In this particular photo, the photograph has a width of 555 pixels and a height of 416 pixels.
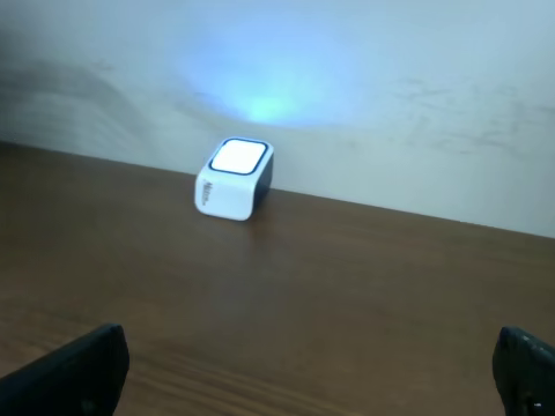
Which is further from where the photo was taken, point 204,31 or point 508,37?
point 204,31

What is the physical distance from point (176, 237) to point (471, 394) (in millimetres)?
380

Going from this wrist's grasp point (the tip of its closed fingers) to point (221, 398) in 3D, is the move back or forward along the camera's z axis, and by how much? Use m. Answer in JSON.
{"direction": "forward", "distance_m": 0.198}

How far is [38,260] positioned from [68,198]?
17.4 cm

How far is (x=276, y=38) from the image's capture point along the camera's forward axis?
577mm

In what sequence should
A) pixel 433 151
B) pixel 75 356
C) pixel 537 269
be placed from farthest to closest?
pixel 433 151, pixel 537 269, pixel 75 356

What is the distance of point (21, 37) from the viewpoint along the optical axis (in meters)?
0.724

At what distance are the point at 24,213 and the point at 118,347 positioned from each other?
0.550 meters

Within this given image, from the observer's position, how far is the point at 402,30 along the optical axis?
51.5 centimetres

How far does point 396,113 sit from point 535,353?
1.755 ft

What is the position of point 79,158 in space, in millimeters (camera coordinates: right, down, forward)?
(-381, -95, 756)

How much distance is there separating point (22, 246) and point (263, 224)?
29.4 centimetres

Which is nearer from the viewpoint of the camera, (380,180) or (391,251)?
(391,251)

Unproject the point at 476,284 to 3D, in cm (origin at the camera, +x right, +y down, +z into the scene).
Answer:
(24.3, 9.4, 43.8)

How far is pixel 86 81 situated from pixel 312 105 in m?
0.430

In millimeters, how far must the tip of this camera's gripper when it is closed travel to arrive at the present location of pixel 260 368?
248

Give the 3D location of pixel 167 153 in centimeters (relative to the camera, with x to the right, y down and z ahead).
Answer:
(-20.5, -10.3, 72.4)

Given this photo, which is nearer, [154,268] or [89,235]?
[154,268]

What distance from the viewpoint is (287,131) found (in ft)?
2.070

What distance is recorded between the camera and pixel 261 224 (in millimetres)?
551

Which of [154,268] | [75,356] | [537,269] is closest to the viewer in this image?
[75,356]

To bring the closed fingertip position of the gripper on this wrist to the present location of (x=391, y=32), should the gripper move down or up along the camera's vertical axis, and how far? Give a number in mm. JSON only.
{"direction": "up", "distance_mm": 285}

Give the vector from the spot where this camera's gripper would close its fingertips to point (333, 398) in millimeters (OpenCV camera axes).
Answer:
(37, 116, 200)

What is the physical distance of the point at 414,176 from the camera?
591 millimetres

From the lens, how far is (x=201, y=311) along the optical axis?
38.0cm

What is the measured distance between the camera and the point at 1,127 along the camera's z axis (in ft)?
2.717

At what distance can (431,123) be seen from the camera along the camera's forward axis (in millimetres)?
551
